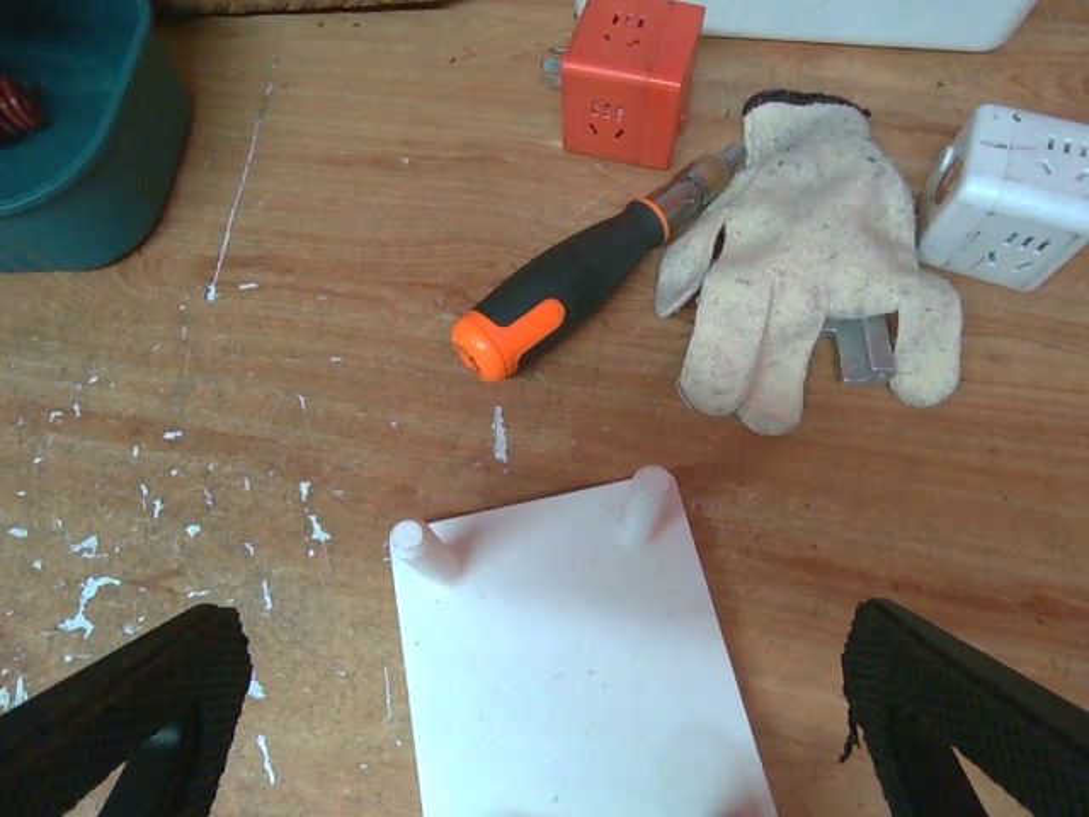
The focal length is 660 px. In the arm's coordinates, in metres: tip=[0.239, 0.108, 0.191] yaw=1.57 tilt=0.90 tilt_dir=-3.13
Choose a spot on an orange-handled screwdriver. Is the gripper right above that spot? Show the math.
Orange-handled screwdriver: pixel (562, 298)
Where the gripper would land: (563, 681)
Error right in the image: about 0.003 m
Error up in the image: about 0.154 m
Image right, in the arm's axes = (cos(yaw), sin(yaw)) = (cos(1.57), sin(1.57)) = (0.001, 1.000)
Image up, in the arm's axes = (-sin(yaw), cos(yaw)) = (-1.000, 0.001)
Move = error right * image right + error up * image up = 0.003 * (0.001, 1.000) + 0.154 * (-1.000, 0.001) = (-0.154, 0.003) m
New position = tip + move = (0.239, 0.108) + (-0.154, 0.003) = (0.085, 0.111) m
Length of the move = sqrt((-0.154)^2 + 0.003^2) = 0.154 m
Lined up (within 0.02 m)? 0.154 >= 0.02, so no
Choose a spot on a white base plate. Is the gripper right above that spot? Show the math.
White base plate: pixel (562, 715)
Where the gripper would land: (563, 681)
Error right in the image: about 0.000 m
Error up in the image: about -0.012 m
Image right, in the arm's axes = (cos(yaw), sin(yaw)) = (cos(1.57), sin(1.57)) = (0.001, 1.000)
Image up, in the arm's axes = (-sin(yaw), cos(yaw)) = (-1.000, 0.001)
Move = error right * image right + error up * image up = 0.000 * (0.001, 1.000) + (-0.012) * (-1.000, 0.001) = (0.012, 0.000) m
New position = tip + move = (0.239, 0.108) + (0.012, 0.000) = (0.251, 0.108) m
Length of the move = sqrt(0.012^2 + 0.000^2) = 0.012 m
Lined up (within 0.02 m)? 0.012 < 0.02, so yes
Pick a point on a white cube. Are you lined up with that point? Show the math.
White cube: pixel (1013, 171)
Where the gripper would land: (563, 681)
Error right in the image: about 0.194 m
Error up in the image: about 0.195 m
Image right, in the arm's axes = (cos(yaw), sin(yaw)) = (cos(1.57), sin(1.57)) = (0.001, 1.000)
Image up, in the arm's axes = (-sin(yaw), cos(yaw)) = (-1.000, 0.001)
Move = error right * image right + error up * image up = 0.194 * (0.001, 1.000) + 0.195 * (-1.000, 0.001) = (-0.195, 0.194) m
New position = tip + move = (0.239, 0.108) + (-0.195, 0.194) = (0.044, 0.302) m
Length of the move = sqrt((-0.195)^2 + 0.194^2) = 0.275 m
Lined up (within 0.02 m)? 0.275 >= 0.02, so no
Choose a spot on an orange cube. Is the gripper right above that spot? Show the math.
Orange cube: pixel (633, 77)
Where the gripper would land: (563, 681)
Error right in the image: about 0.038 m
Error up in the image: about 0.259 m
Image right, in the arm's axes = (cos(yaw), sin(yaw)) = (cos(1.57), sin(1.57)) = (0.001, 1.000)
Image up, in the arm's axes = (-sin(yaw), cos(yaw)) = (-1.000, 0.001)
Move = error right * image right + error up * image up = 0.038 * (0.001, 1.000) + 0.259 * (-1.000, 0.001) = (-0.259, 0.038) m
New position = tip + move = (0.239, 0.108) + (-0.259, 0.038) = (-0.020, 0.146) m
Length of the move = sqrt((-0.259)^2 + 0.038^2) = 0.262 m
Lined up (within 0.02 m)? 0.262 >= 0.02, so no
